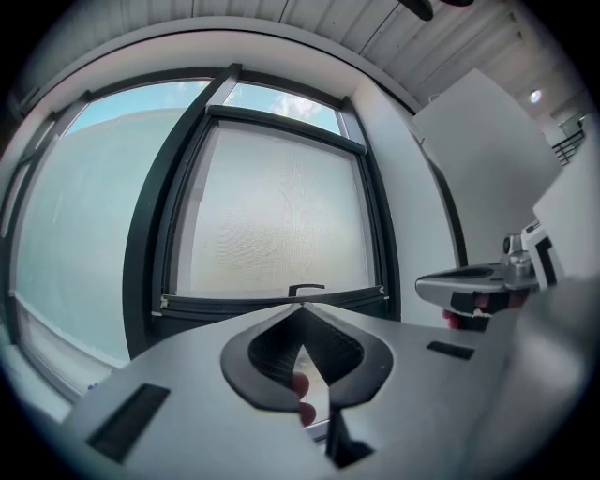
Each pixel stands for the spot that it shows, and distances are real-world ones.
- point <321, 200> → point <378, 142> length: 528 mm.
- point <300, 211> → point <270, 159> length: 272 mm.
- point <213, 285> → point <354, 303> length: 495 mm.
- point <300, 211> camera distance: 563 mm.
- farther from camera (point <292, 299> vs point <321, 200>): Point <321, 200>.
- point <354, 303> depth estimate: 481 mm.
